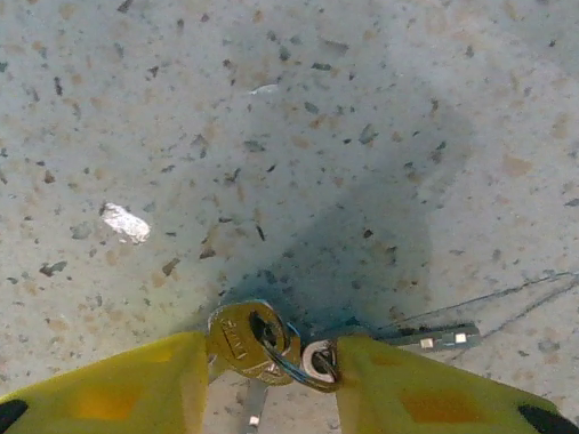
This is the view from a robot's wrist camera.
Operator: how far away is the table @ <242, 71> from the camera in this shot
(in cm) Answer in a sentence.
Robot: From where the picture was taken, the table @ <242, 71> is about 8.0 cm away.
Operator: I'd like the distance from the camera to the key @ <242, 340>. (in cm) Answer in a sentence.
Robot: The distance between the lens and the key @ <242, 340> is 9.0 cm.
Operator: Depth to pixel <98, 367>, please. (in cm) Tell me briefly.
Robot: The range from the camera to pixel <98, 367> is 7.4 cm.
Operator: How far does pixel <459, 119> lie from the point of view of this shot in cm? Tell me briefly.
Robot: Pixel <459, 119> appears at a camera distance of 8.2 cm.
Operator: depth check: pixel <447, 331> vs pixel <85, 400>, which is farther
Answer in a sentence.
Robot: Given pixel <447, 331> and pixel <85, 400>, the farther one from the lens is pixel <447, 331>.
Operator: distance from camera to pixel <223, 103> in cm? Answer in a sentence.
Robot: The distance between the camera and pixel <223, 103> comes out to 8.2 cm.
